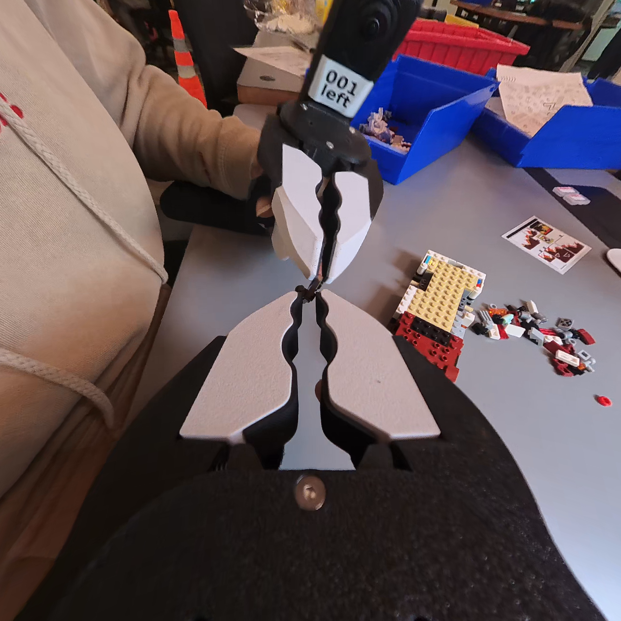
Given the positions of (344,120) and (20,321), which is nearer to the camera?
(20,321)

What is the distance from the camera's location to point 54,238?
148 millimetres

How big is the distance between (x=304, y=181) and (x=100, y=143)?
0.154 meters

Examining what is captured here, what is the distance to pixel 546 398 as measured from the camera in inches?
8.58

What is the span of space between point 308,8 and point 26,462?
156.7 centimetres

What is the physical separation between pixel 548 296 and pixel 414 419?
33.3 centimetres

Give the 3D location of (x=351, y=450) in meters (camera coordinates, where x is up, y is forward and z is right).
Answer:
(-0.039, 0.073, 0.011)

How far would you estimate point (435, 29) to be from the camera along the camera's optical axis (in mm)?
731

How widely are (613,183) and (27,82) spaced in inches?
32.22

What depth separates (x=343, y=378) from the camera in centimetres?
7.9

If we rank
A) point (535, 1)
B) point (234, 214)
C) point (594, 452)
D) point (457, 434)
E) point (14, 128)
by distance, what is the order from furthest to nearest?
1. point (535, 1)
2. point (234, 214)
3. point (594, 452)
4. point (14, 128)
5. point (457, 434)

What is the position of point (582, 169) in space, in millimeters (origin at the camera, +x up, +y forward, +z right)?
(283, 523, 546)

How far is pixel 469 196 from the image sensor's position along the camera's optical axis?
1.356 feet

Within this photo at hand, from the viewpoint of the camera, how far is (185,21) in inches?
28.83

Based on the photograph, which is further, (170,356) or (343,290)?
(343,290)

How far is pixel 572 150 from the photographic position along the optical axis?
48.1cm

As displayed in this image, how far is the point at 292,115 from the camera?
17.7 centimetres

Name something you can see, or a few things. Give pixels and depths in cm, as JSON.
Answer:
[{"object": "grey table", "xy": [437, 208], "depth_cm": 38.4}]
